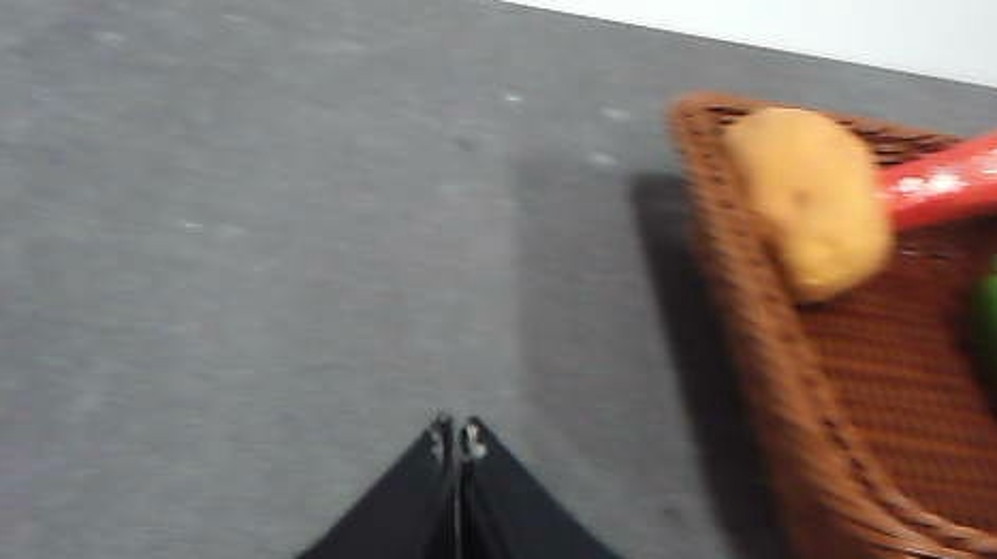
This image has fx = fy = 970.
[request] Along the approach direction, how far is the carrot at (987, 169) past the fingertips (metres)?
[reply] 0.297
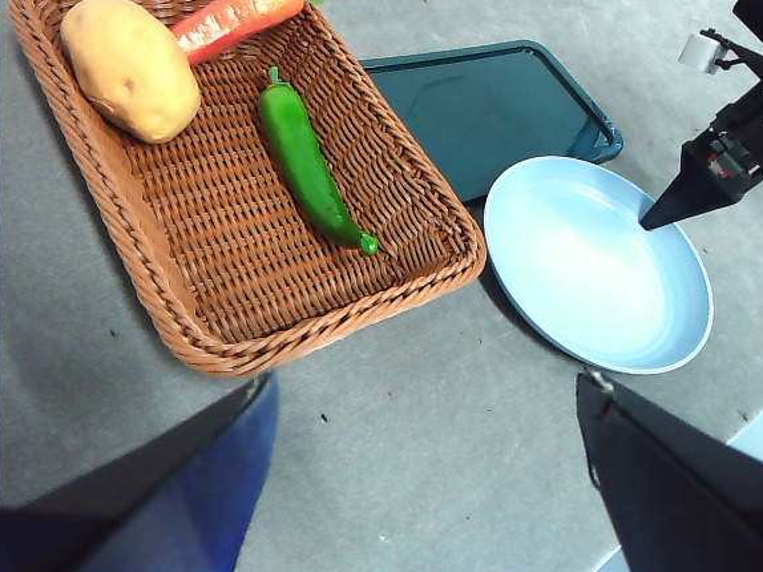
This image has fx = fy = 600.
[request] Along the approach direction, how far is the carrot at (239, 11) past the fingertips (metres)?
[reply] 0.330
